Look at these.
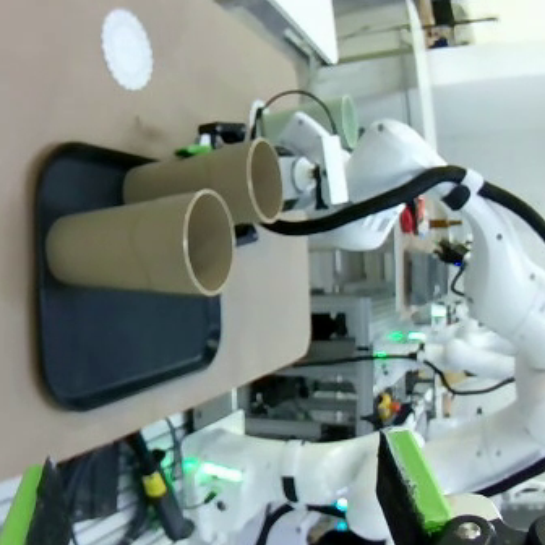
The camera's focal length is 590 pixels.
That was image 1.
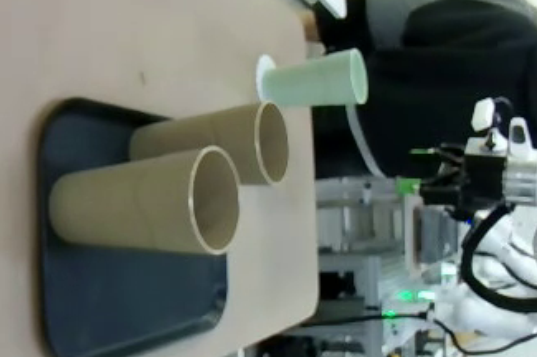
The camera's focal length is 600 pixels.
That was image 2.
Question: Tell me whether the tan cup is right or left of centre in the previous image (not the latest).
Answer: Left.

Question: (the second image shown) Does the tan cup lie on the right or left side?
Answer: Left.

